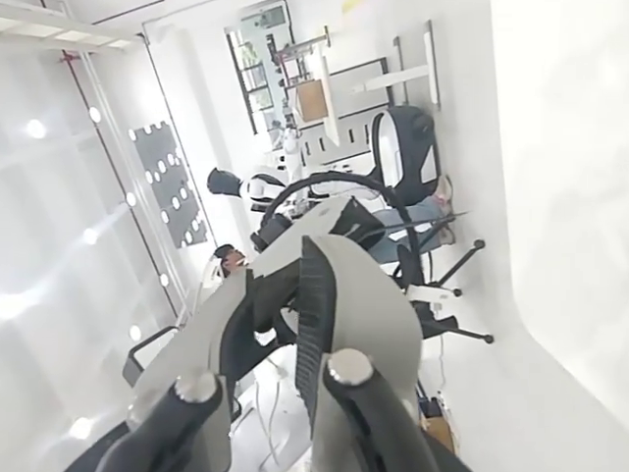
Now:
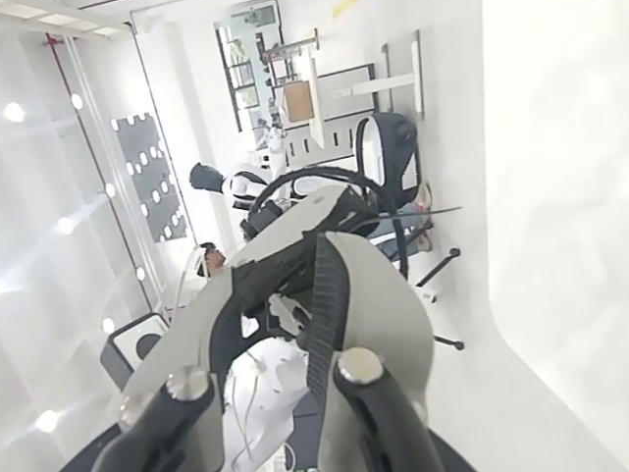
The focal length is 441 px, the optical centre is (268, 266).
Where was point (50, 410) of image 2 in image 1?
[83, 417]
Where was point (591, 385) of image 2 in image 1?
[621, 378]
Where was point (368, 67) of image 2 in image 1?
[380, 61]
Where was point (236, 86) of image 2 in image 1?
[250, 89]
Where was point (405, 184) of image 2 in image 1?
[424, 178]
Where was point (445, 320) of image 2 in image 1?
[472, 313]
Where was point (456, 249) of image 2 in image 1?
[481, 241]
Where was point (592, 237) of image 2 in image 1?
[614, 228]
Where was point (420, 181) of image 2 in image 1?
[439, 172]
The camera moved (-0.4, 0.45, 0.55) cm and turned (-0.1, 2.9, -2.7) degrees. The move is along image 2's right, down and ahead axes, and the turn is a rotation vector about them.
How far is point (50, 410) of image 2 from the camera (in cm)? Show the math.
Match in image 1: (83, 417)
Lens distortion: small
Without the rotation = (83, 417) rotated by (0.1, -2.9, 2.7) degrees = (49, 410)
Disparity in x = 49 - 50 = -1 px, too small to triangulate
Depth by eye ~ 544.8 cm
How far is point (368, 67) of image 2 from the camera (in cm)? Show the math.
Match in image 1: (380, 61)
Lens distortion: small
Without the rotation = (380, 61) rotated by (0.1, -2.9, 2.7) degrees = (366, 67)
Disparity in x = 366 - 368 = -2 px, too small to triangulate
Depth by eye ~ 328.2 cm
